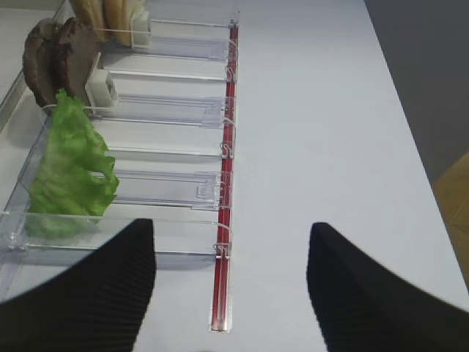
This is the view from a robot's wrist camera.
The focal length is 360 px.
<question>The red strip at pixel 226,191 closer than 10 inches to the fingertips? (Y/N)</question>
<answer>Y.</answer>
